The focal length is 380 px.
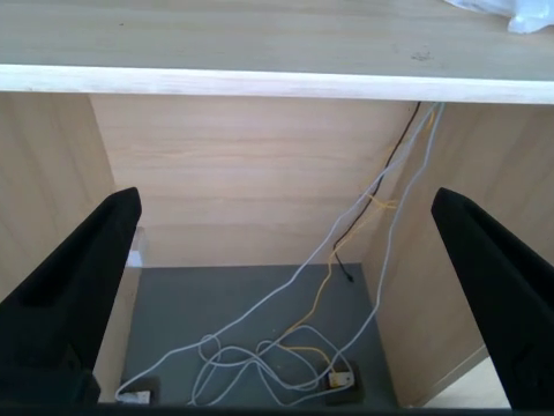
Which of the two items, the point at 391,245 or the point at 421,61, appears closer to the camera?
the point at 421,61

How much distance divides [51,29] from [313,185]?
0.83 m

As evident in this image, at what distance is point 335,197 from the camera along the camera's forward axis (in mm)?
1090

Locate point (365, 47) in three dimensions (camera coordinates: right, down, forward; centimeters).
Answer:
(6.5, -11.6, 28.6)

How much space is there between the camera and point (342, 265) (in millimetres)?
1319

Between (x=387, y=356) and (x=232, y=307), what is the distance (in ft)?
1.58

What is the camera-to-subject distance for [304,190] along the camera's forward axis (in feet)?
3.48

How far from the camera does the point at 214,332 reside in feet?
3.75

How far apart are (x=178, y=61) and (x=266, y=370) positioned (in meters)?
1.01

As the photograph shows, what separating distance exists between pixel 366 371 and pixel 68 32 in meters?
1.11

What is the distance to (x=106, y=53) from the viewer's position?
0.24m

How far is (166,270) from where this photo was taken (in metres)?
1.26

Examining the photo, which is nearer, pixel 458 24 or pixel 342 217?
pixel 458 24

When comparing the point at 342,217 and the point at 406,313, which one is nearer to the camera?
the point at 406,313

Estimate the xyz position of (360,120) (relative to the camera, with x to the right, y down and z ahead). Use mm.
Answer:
(196, -202, 912)

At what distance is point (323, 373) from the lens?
1.10m

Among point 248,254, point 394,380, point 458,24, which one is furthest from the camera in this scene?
point 248,254

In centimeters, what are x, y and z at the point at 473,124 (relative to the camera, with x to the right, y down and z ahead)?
(38.2, -16.2, 76.4)

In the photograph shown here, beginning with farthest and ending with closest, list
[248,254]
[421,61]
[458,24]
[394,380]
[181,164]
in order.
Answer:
[248,254] → [394,380] → [181,164] → [458,24] → [421,61]

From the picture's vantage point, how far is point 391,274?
110.7 centimetres

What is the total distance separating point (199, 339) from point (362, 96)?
1028mm

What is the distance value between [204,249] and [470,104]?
2.681 feet

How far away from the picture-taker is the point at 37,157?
58.9 cm
